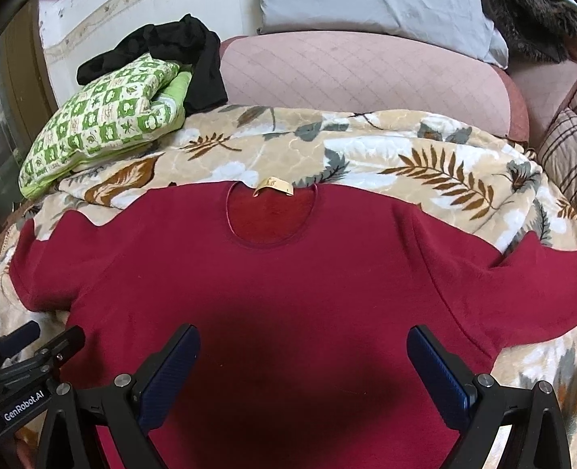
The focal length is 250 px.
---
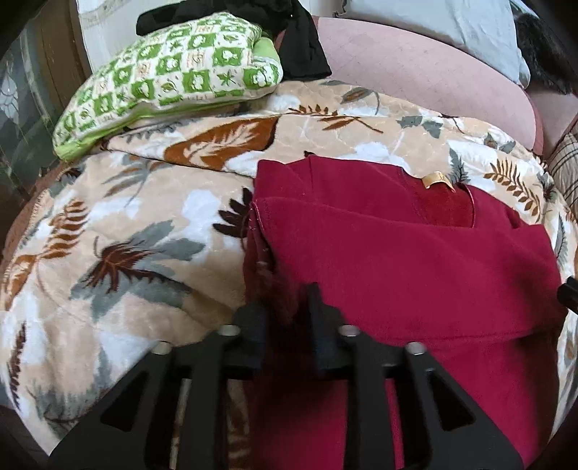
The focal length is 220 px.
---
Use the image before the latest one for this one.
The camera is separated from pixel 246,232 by 23.7 cm.
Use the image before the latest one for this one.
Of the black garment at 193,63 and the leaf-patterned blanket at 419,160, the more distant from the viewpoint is the black garment.
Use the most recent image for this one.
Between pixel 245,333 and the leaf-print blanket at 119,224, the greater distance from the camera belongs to the leaf-print blanket at 119,224.
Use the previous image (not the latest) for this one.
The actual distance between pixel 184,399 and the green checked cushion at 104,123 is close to 47.3 cm.
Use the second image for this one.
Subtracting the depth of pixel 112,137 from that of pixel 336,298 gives -18.2 cm.
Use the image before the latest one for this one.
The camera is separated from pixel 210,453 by 10.3 cm.
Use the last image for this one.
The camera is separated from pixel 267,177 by 16.1 cm.
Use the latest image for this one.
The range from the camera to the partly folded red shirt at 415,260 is 14.6 cm.
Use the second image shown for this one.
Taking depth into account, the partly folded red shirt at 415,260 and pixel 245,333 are 13.2 cm apart.
